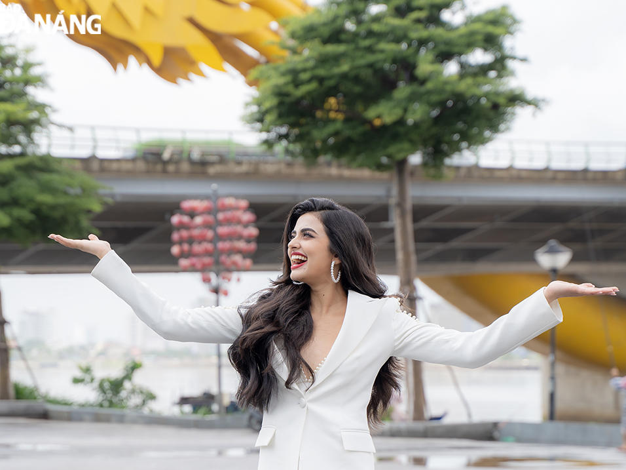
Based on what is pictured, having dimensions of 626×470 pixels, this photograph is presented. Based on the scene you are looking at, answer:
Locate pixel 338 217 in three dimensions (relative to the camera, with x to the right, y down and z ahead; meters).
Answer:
(0.10, -0.06, 2.70)

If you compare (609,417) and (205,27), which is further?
(609,417)

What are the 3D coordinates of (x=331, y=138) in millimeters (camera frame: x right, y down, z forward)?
(394, -2108, 15522)

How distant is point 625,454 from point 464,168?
1375 centimetres

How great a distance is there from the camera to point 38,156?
1613 cm

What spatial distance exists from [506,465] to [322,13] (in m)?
9.57

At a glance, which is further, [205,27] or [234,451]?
[205,27]

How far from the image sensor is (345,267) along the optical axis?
106 inches

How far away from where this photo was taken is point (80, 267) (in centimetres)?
2788

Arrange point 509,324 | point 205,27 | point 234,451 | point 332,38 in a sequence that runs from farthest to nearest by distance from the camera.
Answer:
point 205,27
point 332,38
point 234,451
point 509,324

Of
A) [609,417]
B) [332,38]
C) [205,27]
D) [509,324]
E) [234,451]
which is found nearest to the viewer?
[509,324]

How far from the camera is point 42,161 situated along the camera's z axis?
16242mm

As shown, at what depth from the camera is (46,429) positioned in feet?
44.8

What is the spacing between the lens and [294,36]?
582 inches

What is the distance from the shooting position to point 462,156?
55.4ft

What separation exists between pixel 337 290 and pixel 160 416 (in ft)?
44.6

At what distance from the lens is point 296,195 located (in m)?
23.3

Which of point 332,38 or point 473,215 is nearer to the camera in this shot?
point 332,38

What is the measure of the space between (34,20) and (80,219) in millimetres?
5003

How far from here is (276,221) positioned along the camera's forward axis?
2605 cm

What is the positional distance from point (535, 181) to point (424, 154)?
1047cm

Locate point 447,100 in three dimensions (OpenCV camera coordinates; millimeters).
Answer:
(2797, -2790, 14724)

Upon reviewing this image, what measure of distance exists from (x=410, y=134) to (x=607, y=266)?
20017mm
